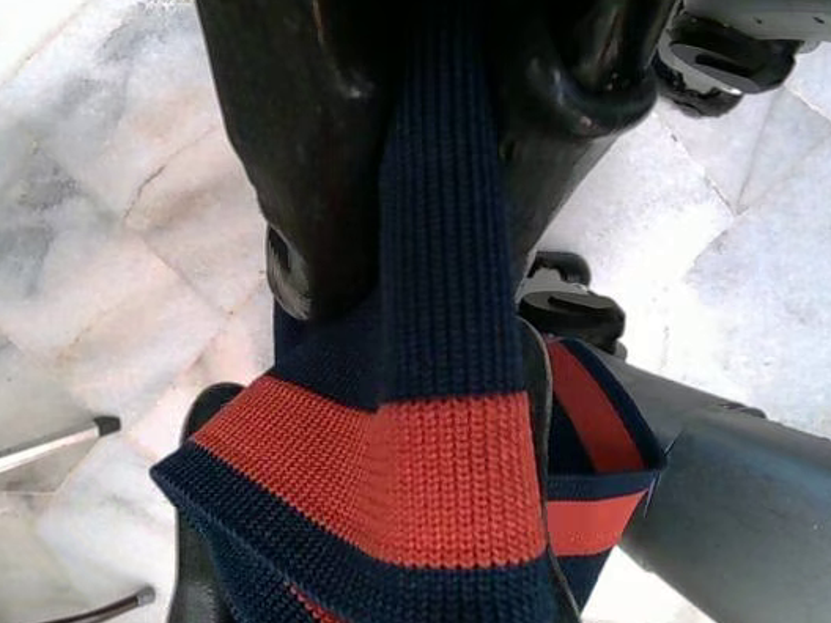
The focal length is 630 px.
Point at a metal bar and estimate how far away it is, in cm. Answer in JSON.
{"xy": [757, 518], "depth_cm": 22.1}
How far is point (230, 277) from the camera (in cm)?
84.8
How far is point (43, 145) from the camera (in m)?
0.819
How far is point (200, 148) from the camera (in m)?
0.803
